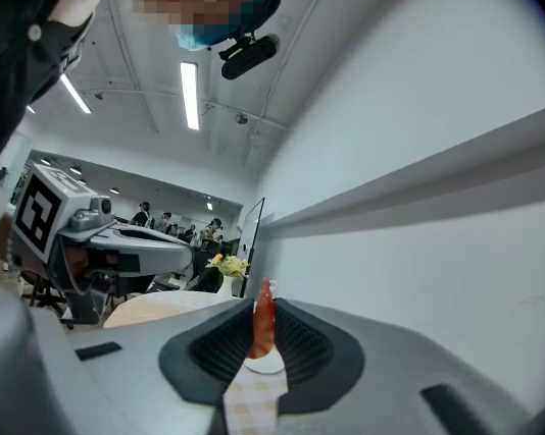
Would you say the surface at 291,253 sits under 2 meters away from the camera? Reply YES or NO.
YES
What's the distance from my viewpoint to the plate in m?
0.38 meters
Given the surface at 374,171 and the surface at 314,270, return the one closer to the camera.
the surface at 374,171
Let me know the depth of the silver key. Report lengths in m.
no silver key in this image
